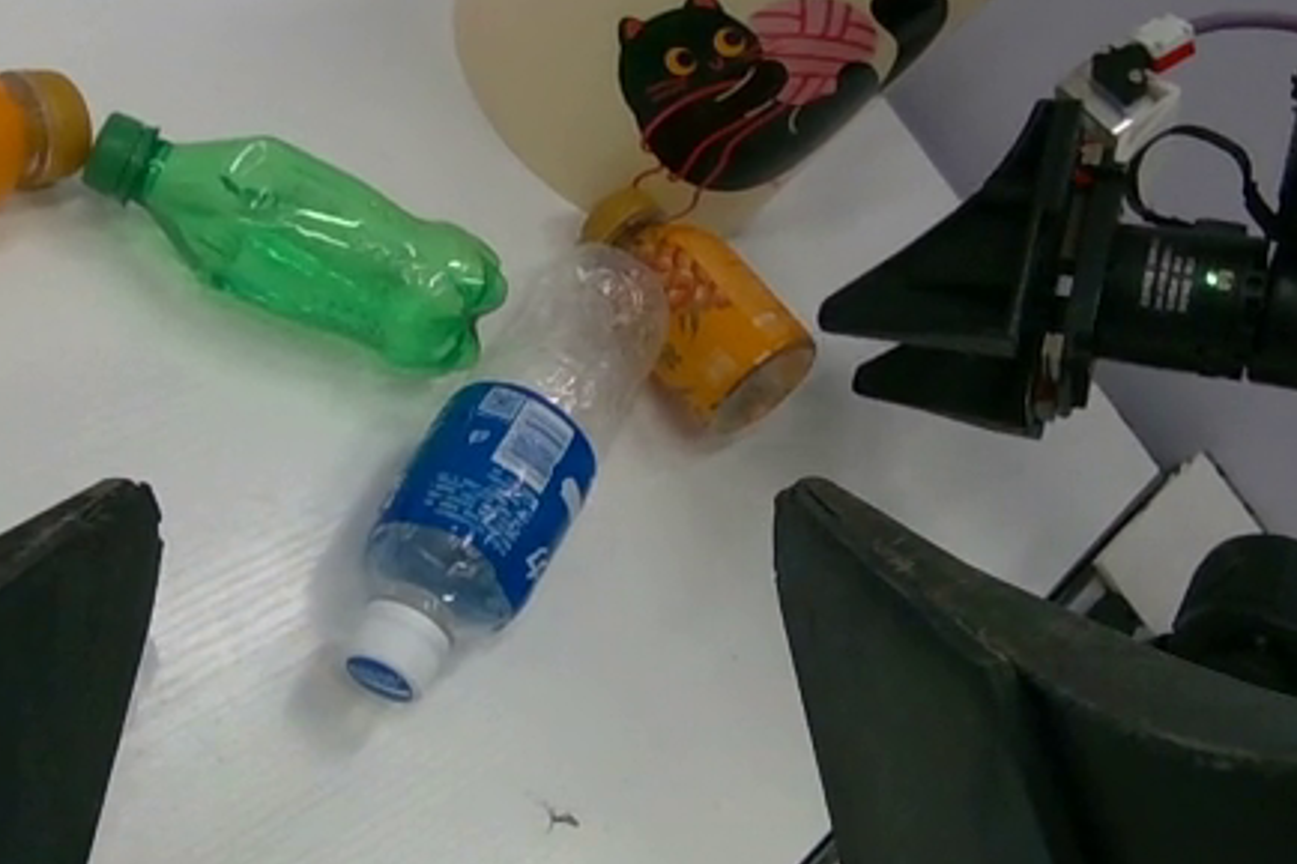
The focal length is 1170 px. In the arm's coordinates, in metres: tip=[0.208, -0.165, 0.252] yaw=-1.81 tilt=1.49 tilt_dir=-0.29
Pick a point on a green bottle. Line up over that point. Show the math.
Green bottle: pixel (267, 222)
Going straight down, the gripper lands at: (62, 849)
Error right in the image ~ 0.022 m
Error up in the image ~ 0.208 m
Image right, in the arm's axes = (cos(yaw), sin(yaw)) = (cos(-1.81), sin(-1.81)) = (-0.237, -0.972)
Image up, in the arm's axes = (-sin(yaw), cos(yaw)) = (0.972, -0.237)
Move = error right * image right + error up * image up = 0.022 * (-0.237, -0.972) + 0.208 * (0.972, -0.237) = (0.197, -0.071) m
Goal = tip + move = (0.208, -0.165) + (0.197, -0.071) = (0.405, -0.236) m
Length of the move = sqrt(0.197**2 + (-0.071)**2) = 0.209 m
Lined up before the move (within 0.02 m)? 0.209 >= 0.02, so no
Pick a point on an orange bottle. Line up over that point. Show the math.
Orange bottle: pixel (736, 351)
Going straight down, the gripper lands at: (62, 849)
Error right in the image ~ 0.225 m
Error up in the image ~ 0.209 m
Image right, in the arm's axes = (cos(yaw), sin(yaw)) = (cos(-1.81), sin(-1.81)) = (-0.237, -0.972)
Image up, in the arm's axes = (-sin(yaw), cos(yaw)) = (0.972, -0.237)
Move = error right * image right + error up * image up = 0.225 * (-0.237, -0.972) + 0.209 * (0.972, -0.237) = (0.150, -0.268) m
Goal = tip + move = (0.208, -0.165) + (0.150, -0.268) = (0.358, -0.433) m
Length of the move = sqrt(0.150**2 + (-0.268)**2) = 0.307 m
Lined up before the move (within 0.02 m)? 0.307 >= 0.02, so no
